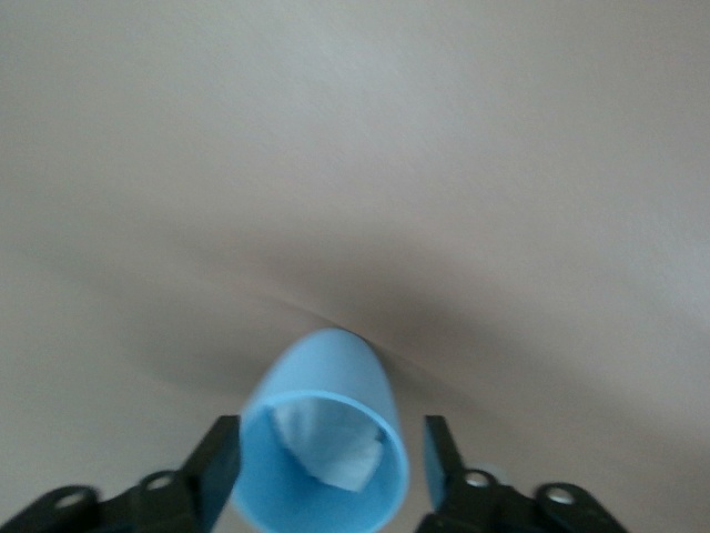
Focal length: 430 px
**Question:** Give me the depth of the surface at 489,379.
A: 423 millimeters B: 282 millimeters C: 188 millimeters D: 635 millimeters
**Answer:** B

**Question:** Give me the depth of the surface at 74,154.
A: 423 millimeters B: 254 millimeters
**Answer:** B

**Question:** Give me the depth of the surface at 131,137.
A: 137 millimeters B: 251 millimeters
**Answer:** B

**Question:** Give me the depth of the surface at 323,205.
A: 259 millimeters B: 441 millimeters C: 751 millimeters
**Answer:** A

